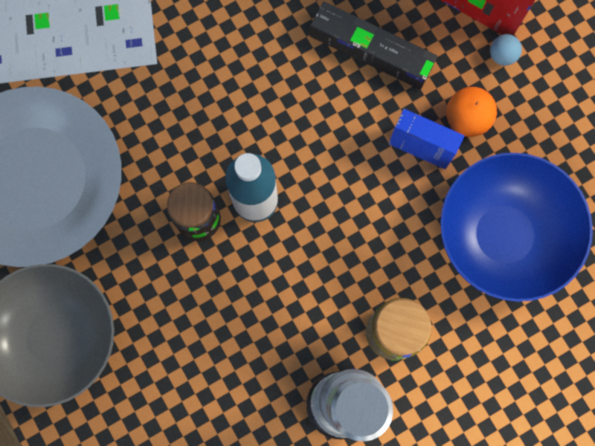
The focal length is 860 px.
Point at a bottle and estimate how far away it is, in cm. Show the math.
Location: (252, 187)
Endpoints: (230, 195), (275, 180)
Apparent size = √((275 − 230)² + (195 − 180)²) = 47 px
Actual size ≈ 5.9 cm
Depth = focal length × actual size ÷ apparent size = 860 × 5.9 ÷ 47 = 108.0 cm
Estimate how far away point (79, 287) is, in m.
1.127
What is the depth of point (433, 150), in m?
1.129
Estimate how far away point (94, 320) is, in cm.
113.2
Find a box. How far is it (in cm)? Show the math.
Location: (425, 139)
Endpoints: (396, 126), (455, 153)
Apparent size = √((455 − 396)² + (153 − 126)²) = 65 px
Actual size ≈ 8.4 cm
Depth = focal length × actual size ÷ apparent size = 860 × 8.4 ÷ 65 = 111.1 cm
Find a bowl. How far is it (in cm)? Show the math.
Location: (51, 334)
Endpoints: (57, 264), (57, 404)
Apparent size = 404 − 264 = 140 px
Actual size ≈ 17.7 cm
Depth = focal length × actual size ÷ apparent size = 860 × 17.7 ÷ 140 = 108.7 cm
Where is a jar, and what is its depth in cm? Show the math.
Location: (399, 329)
Endpoints: (378, 309), (420, 351)
Apparent size = √((420 − 378)² + (351 − 309)²) = 59 px
Actual size ≈ 7.0 cm
Depth = focal length × actual size ÷ apparent size = 860 × 7.0 ÷ 59 = 102.0 cm
